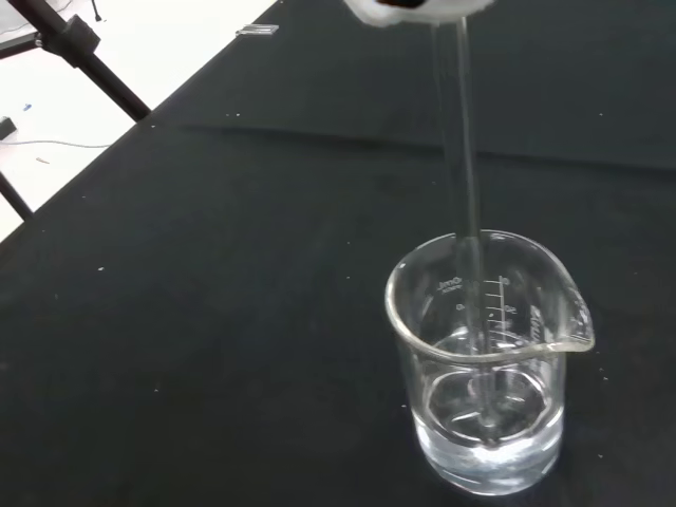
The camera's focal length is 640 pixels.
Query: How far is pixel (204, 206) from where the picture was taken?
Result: 48.0 centimetres
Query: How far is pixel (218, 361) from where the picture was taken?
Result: 36.7 centimetres
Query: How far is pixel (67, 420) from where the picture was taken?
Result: 35.6 centimetres
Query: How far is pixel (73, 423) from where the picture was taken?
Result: 35.4 centimetres
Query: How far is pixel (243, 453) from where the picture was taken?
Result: 32.0 centimetres
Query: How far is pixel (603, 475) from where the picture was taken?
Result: 27.9 centimetres
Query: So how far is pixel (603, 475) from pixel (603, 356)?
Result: 6.4 centimetres
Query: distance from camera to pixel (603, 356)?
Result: 32.2 centimetres
